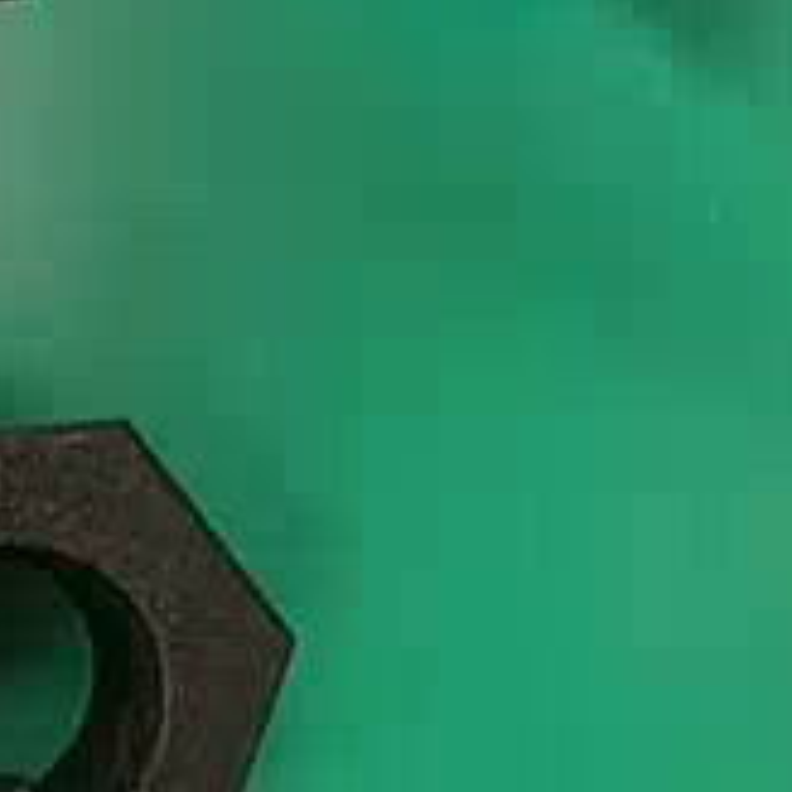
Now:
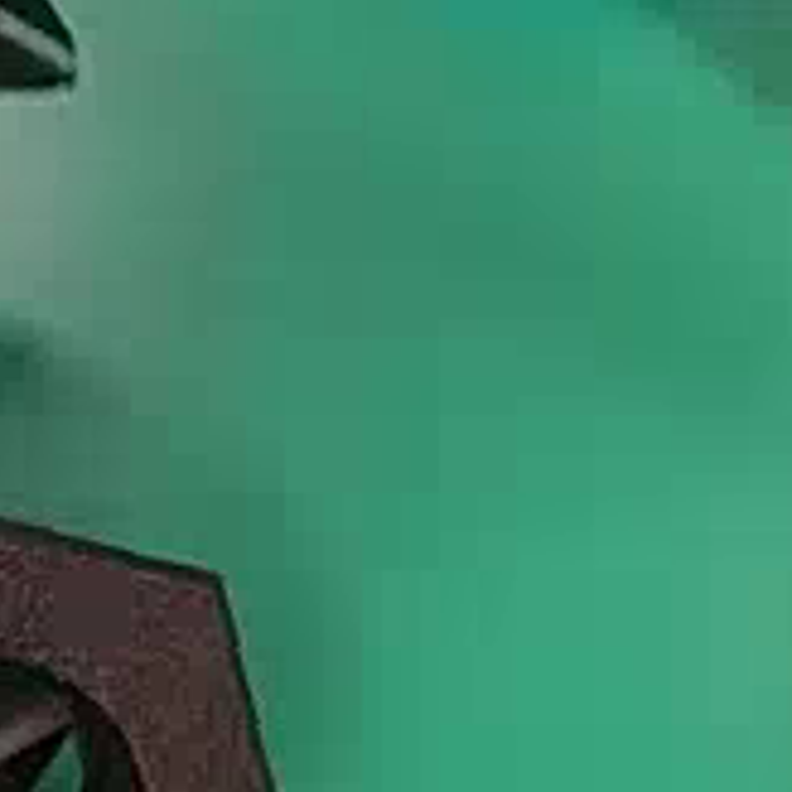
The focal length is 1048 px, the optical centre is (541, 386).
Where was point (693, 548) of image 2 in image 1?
[596, 466]
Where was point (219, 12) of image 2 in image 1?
out of view
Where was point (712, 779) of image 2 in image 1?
[609, 677]
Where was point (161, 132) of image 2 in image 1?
[90, 68]
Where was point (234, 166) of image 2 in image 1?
[160, 101]
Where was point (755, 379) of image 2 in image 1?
[661, 312]
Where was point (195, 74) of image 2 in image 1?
[123, 14]
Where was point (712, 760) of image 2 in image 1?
[610, 660]
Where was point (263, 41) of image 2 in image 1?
out of view
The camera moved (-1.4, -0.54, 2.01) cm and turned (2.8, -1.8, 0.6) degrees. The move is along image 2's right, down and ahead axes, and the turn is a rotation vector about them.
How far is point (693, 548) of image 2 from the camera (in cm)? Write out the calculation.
Match in image 1: (596, 466)
Lens distortion: small
Without the rotation = (596, 466) rotated by (-2.8, 1.8, -0.6) degrees = (631, 517)
Shift in x = 631 - 693 = -62 px
Pixels from centre = 631 - 541 = 90 px
Depth = (focal length * move right - pixels from centre * move ahead) / shift = (1048 * (-1.4) - 90 * 2.01) / (-62) = (-1467.2 - 180.9) / (-62) = -1648.1 / (-62) = 26.6 cm
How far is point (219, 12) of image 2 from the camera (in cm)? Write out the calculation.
Match in image 1: out of view, so can't triangulate
Depth by eye ≈ 21.8 cm
